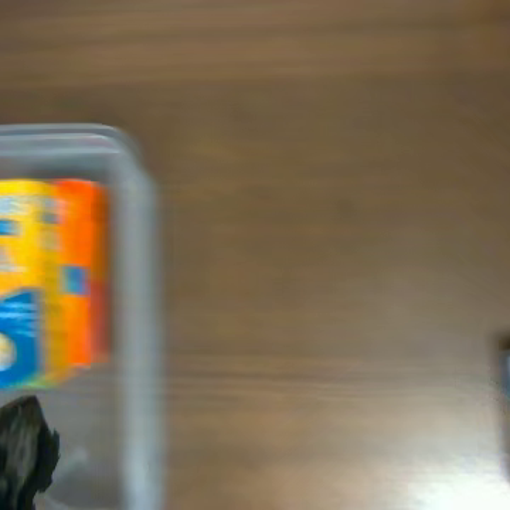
Q1. Can you tell how far the container at x=104, y=408 is from the camera? Measure in cm.
A1. approximately 39.4 cm

Q2. Which side of the fingers is the container at x=104, y=408 on, and how far over? Measure in cm.
A2. left: 14.2 cm

Q3. Along the line the hand is pointing, how far ahead of the fingertips does the yellow box at x=6, y=218 lie? Measure in cm.
A3. approximately 21.8 cm

Q4. How far must the jaws travel forward to reach the level of the orange box at x=81, y=193? Measure in cm.
A4. approximately 26.4 cm

Q5. Should the hand be moved left or right to match up with the orange box at x=81, y=193?
A5. left

